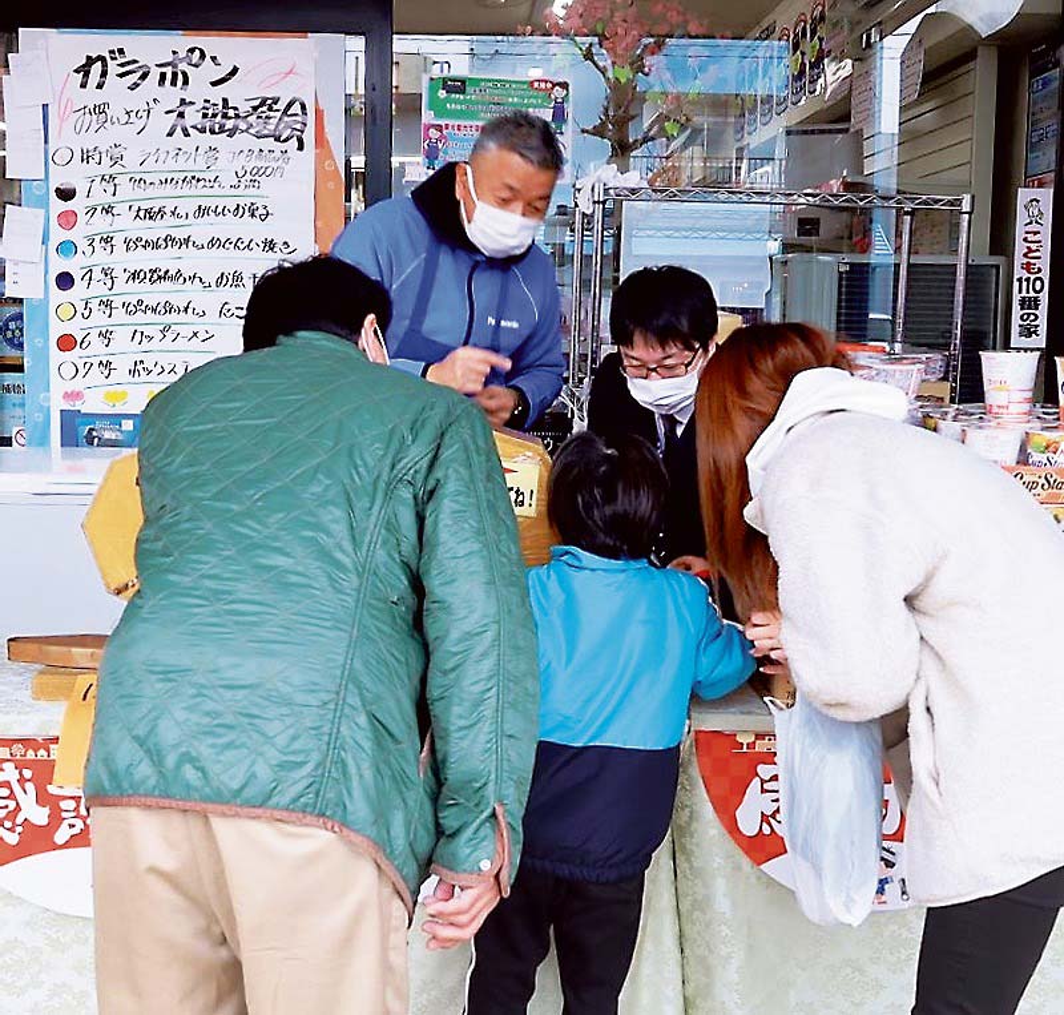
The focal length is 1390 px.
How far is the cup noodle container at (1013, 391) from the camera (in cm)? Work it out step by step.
Opposite edges: (1011, 350), (1011, 422)
Physical size ≈ 12.9 cm
Size in pixels = 422 - 350 = 72 px
Depth = focal length × physical size / size in pixels = 1390 × 12.9 / 72 = 249.0 cm
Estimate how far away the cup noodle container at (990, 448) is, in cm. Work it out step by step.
Opposite edges: (963, 441), (1023, 441)
Physical size ≈ 10.3 cm
Size in pixels = 1023 - 963 = 60 px
Depth = focal length × physical size / size in pixels = 1390 × 10.3 / 60 = 238.6 cm
